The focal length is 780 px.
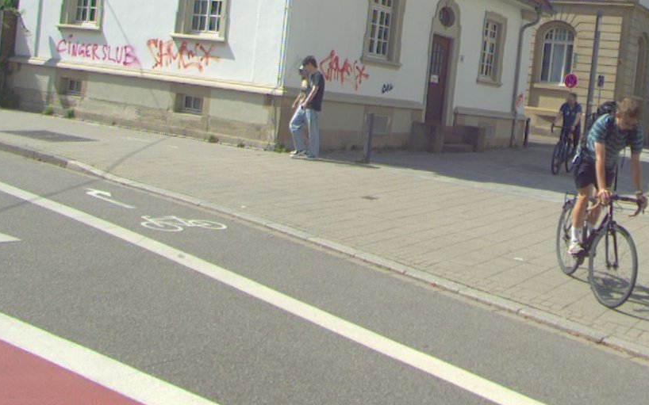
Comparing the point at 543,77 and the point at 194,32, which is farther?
the point at 543,77

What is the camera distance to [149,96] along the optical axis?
56.7ft

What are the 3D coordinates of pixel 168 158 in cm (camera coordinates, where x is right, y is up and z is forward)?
(-251, 72, 1341)

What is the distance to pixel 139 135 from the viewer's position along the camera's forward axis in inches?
654

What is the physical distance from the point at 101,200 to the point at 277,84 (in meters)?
6.32

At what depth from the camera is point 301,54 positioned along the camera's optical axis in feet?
50.2

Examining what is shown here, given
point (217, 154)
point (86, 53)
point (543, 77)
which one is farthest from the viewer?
point (543, 77)

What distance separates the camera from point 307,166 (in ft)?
45.0

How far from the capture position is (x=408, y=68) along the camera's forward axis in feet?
60.5

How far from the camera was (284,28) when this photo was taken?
593 inches

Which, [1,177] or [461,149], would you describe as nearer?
[1,177]

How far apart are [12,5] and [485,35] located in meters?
13.4

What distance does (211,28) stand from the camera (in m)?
16.5

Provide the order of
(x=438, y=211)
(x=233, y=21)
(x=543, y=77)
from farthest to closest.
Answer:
(x=543, y=77), (x=233, y=21), (x=438, y=211)

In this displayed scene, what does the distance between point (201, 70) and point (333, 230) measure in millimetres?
8643

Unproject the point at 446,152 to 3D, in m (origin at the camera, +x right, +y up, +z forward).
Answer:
(2.97, 1.16, 18.81)

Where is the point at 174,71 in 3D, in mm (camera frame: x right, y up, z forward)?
(-3120, 2672, 16970)

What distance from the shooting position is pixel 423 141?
1862 centimetres

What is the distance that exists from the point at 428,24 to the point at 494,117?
4.49 meters

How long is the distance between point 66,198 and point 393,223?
3.70m

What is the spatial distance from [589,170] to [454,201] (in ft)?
14.2

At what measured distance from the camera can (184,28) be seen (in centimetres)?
1680
